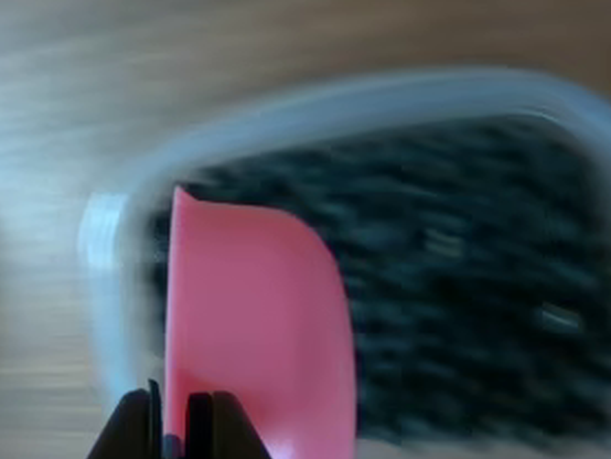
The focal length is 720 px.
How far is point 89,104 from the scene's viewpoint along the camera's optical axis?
0.291 meters

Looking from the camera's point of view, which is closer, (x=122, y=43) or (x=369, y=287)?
(x=369, y=287)

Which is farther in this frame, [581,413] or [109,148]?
[109,148]

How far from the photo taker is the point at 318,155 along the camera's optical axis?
0.220 metres

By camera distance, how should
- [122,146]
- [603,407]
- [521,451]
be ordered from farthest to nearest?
[122,146] > [521,451] > [603,407]

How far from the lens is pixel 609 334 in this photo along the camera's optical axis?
8.45 inches

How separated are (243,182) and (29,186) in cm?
13.2

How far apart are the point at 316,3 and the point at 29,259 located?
0.166 metres

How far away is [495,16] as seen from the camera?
0.827 feet

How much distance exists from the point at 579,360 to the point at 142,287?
12.7cm

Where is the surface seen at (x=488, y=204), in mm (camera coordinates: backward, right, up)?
(-217, 51, 8)

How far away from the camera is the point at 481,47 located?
0.254 m

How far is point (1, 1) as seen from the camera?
0.970ft

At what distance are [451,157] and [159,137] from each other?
123mm

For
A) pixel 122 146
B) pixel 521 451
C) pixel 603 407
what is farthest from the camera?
pixel 122 146

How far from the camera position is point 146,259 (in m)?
0.223

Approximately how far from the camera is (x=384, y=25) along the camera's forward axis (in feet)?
0.853

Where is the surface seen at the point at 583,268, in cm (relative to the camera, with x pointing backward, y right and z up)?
(-21.4, 7.5, -1.0)

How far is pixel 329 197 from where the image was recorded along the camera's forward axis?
22.3 cm

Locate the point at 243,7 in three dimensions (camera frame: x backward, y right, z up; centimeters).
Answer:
(-27.1, -2.4, 8.6)

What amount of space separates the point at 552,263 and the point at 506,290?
0.015 m

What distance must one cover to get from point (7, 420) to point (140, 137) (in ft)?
0.484

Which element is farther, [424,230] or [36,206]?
[36,206]
